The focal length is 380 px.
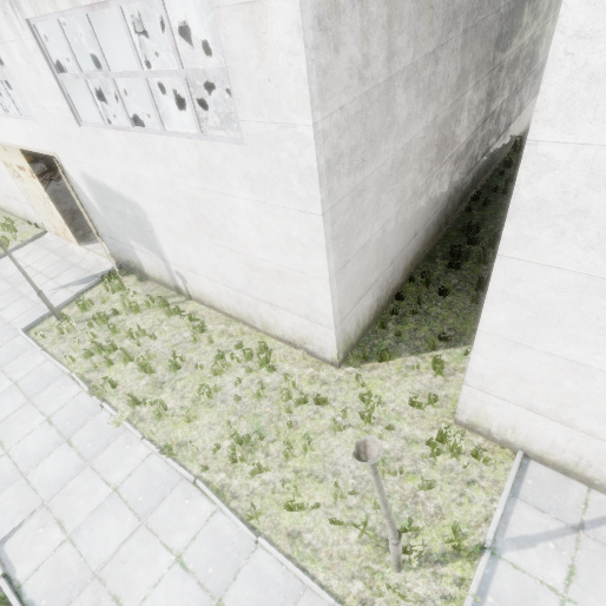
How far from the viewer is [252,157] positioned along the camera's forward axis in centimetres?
627

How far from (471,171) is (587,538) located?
33.2ft

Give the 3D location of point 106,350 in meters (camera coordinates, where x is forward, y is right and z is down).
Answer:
(9.95, -5.34, 1.31)

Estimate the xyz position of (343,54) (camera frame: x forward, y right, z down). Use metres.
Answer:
(5.33, 0.54, -3.39)

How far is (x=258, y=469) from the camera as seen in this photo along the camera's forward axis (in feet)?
22.8

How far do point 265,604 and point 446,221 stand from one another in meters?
10.7

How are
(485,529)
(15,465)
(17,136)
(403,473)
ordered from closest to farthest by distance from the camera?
(485,529) < (403,473) < (15,465) < (17,136)

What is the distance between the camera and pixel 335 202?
20.8 ft

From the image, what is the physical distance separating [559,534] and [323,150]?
6.82m

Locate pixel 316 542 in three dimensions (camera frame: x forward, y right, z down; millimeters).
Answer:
(6100, 214, 3967)

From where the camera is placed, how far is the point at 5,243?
1582 centimetres

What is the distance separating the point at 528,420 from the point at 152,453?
7.06 metres

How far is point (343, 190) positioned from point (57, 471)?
8.10m

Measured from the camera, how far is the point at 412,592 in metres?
5.48

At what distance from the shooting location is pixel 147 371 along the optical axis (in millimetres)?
9170

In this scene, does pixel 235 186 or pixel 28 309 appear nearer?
pixel 235 186

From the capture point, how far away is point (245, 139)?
613cm

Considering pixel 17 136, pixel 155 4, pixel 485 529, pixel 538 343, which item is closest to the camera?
pixel 538 343

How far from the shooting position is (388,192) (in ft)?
25.9

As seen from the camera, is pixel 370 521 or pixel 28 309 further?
pixel 28 309

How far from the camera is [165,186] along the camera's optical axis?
27.5 ft

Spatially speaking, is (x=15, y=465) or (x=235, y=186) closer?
(x=235, y=186)

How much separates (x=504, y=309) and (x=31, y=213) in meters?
18.9
